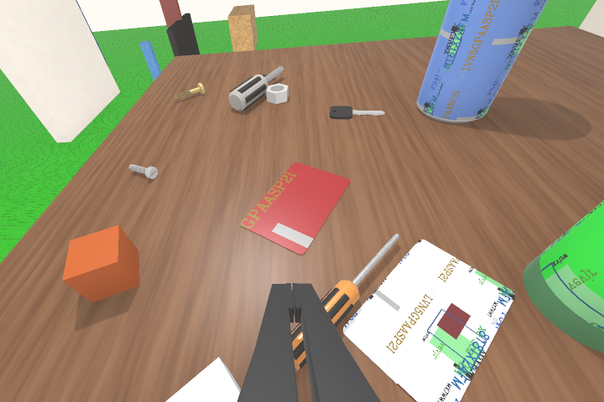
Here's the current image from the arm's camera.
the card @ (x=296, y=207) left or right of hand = right
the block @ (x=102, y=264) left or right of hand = left
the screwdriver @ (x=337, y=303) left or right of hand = right
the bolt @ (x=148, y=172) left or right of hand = left
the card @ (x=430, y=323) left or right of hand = right
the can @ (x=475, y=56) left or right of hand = right
